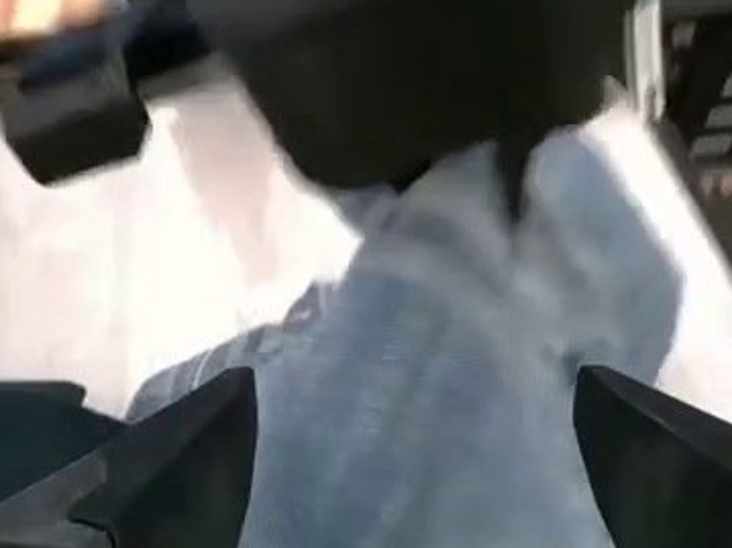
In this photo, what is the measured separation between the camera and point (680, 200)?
0.489 meters

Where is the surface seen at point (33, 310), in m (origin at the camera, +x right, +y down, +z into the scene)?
(-0.225, 0.025, 0.440)

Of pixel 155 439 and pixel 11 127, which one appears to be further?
pixel 11 127

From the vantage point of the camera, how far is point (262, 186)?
50.7cm

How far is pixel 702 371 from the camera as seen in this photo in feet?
1.333

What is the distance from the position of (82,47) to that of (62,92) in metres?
0.010

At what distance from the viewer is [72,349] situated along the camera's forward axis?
423 mm

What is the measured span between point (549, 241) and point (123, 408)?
28.9 centimetres

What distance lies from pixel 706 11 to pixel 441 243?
55.5 centimetres

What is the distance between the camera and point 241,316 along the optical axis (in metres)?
0.436

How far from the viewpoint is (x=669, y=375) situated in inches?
15.94

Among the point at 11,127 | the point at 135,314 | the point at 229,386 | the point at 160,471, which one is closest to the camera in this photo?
the point at 160,471

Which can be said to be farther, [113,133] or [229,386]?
[113,133]

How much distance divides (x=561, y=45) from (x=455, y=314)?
98mm

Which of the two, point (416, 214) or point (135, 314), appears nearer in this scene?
point (416, 214)

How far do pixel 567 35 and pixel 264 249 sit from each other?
1.307 ft

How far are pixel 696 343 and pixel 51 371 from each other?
1.339 ft

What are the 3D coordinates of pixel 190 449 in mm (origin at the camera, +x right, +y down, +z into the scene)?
(-20, 20, 75)

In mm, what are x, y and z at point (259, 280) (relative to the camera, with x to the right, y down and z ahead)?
(-73, 4, 453)

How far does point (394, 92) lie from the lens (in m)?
0.087

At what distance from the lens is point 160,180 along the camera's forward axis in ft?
1.679

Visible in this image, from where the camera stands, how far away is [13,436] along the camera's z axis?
0.292m

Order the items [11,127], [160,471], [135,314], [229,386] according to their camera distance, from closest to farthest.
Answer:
1. [160,471]
2. [229,386]
3. [11,127]
4. [135,314]
